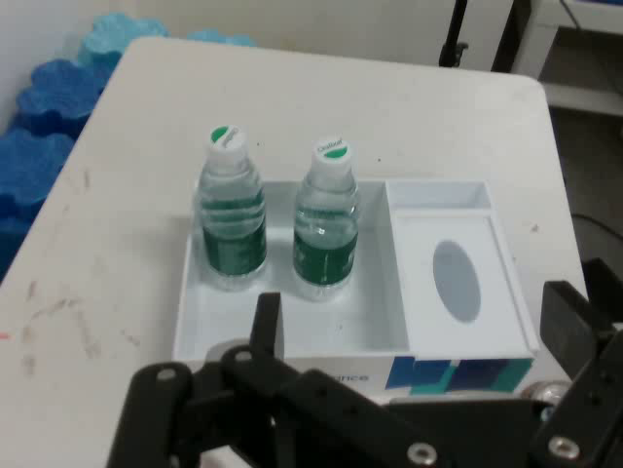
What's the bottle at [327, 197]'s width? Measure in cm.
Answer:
5.4 centimeters
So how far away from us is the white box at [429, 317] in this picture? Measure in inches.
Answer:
19.8 inches
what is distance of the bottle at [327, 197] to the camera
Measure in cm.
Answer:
48.3 centimeters
